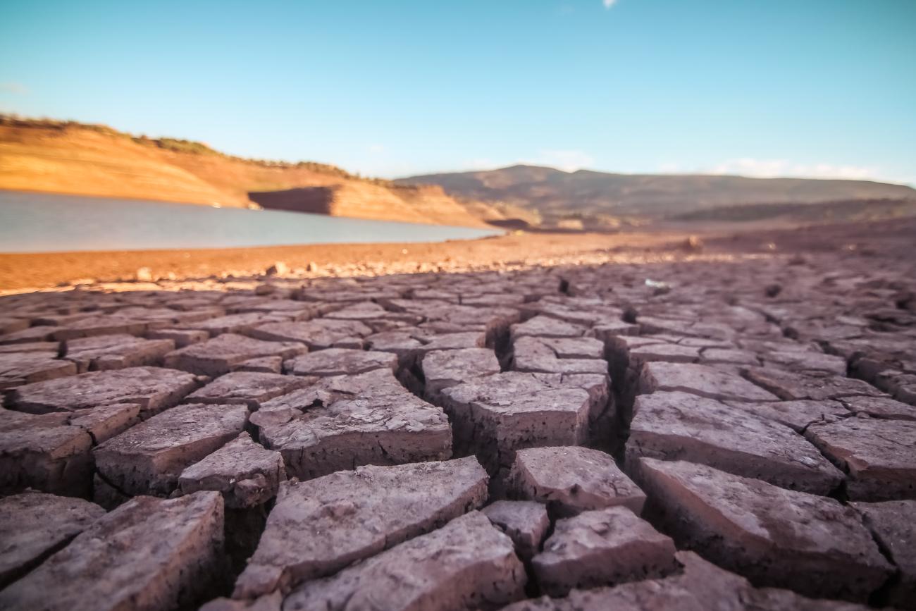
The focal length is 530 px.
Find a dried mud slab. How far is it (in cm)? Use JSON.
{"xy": [766, 529], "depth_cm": 38.9}
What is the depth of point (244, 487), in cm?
44.0
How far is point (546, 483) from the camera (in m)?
0.44
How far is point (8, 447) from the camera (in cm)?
48.8
